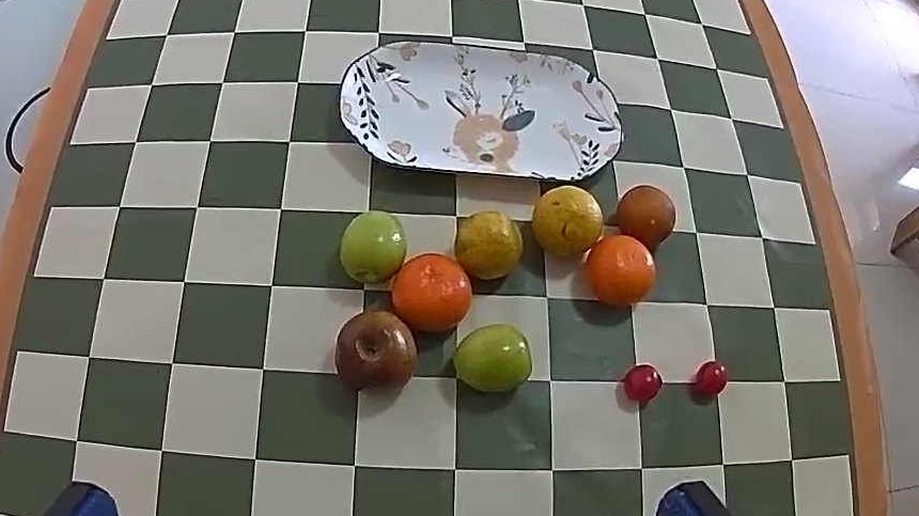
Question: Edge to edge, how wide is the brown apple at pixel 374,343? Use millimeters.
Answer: 60mm wide.

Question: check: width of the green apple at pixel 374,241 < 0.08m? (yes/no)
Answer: Yes

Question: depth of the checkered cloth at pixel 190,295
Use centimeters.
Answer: The checkered cloth at pixel 190,295 sits about 55cm away.

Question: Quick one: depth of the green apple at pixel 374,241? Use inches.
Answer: 20in from the camera.

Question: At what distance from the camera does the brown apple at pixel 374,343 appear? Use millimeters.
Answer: Estimated at 480mm.

